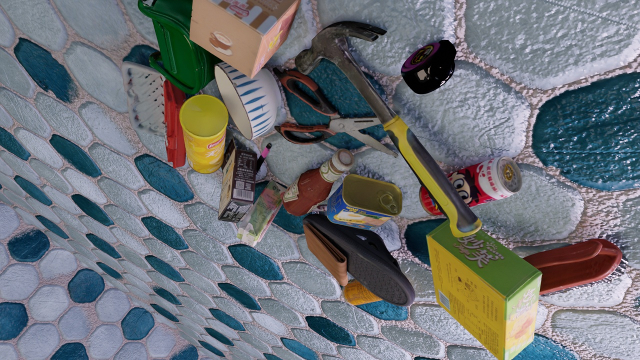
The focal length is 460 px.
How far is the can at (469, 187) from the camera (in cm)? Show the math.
Opposite edges: (419, 198), (520, 171)
Physical size parallel to the image plane ≈ 14.2 cm
Size in the image = √((520 - 419)² + (198 - 171)²) = 105 px
Depth = focal length · physical size / size in the image = 460 · 14.2 / 105 = 62.2 cm
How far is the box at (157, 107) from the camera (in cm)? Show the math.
Opposite edges: (155, 69), (173, 166)
Physical size parallel to the image plane ≈ 18.2 cm
Size in the image = √((173 - 155)² + (166 - 69)²) = 99 px
Depth = focal length · physical size / size in the image = 460 · 18.2 / 99 = 84.6 cm
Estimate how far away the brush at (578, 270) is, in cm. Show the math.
Opposite edges: (541, 274), (622, 253)
Physical size parallel to the image plane ≈ 11.6 cm
Size in the image = √((622 - 541)² + (274 - 253)²) = 84 px
Depth = focal length · physical size / size in the image = 460 · 11.6 / 84 = 63.5 cm
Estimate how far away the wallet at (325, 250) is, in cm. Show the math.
Opposite edges: (303, 226), (347, 277)
Physical size parallel to the image plane ≈ 13.0 cm
Size in the image = √((347 - 303)² + (277 - 226)²) = 67 px
Depth = focal length · physical size / size in the image = 460 · 13.0 / 67 = 89.3 cm
